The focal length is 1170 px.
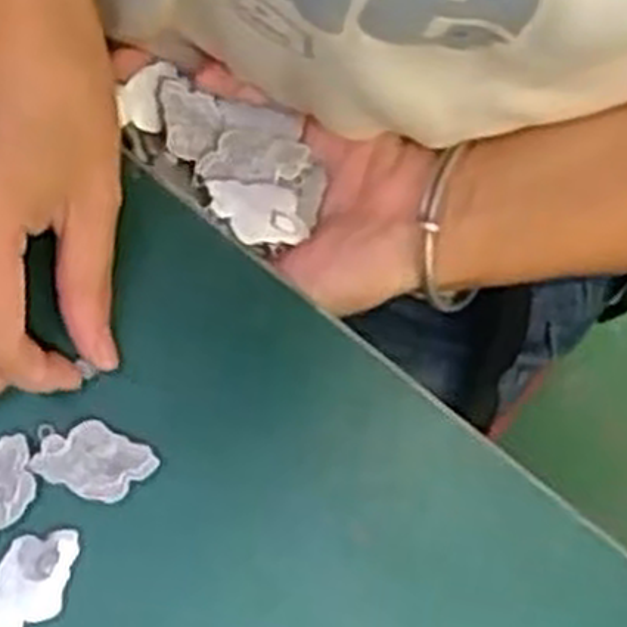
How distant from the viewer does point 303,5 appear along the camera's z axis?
26.4 centimetres

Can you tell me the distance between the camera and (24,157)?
1.080 feet

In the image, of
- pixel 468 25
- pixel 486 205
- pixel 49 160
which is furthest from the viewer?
pixel 486 205

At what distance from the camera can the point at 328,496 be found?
382 millimetres

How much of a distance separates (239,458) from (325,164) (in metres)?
0.112

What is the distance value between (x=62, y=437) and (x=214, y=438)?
1.89 inches

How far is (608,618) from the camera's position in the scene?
0.373m

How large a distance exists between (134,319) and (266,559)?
8.6 centimetres

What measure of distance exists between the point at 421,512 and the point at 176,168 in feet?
0.465

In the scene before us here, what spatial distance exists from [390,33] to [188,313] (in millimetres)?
150

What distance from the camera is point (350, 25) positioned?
0.864 feet

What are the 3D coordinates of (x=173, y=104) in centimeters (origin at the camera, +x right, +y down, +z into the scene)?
(-4.9, -7.4, 40.7)

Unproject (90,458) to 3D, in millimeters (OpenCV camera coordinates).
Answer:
(-70, 45, 368)

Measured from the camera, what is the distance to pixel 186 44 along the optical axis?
395 mm

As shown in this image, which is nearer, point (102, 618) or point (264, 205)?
point (102, 618)

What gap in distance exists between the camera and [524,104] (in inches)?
14.47

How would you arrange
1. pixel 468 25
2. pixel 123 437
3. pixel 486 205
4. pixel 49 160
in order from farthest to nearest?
pixel 486 205, pixel 123 437, pixel 49 160, pixel 468 25

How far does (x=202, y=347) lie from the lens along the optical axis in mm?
384

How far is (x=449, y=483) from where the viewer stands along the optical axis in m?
0.384

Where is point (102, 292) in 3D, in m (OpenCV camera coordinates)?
(-0.066, -0.006, 0.365)

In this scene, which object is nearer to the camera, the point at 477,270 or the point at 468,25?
the point at 468,25

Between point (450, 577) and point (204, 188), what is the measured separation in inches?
6.00

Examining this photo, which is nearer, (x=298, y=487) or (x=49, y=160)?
(x=49, y=160)
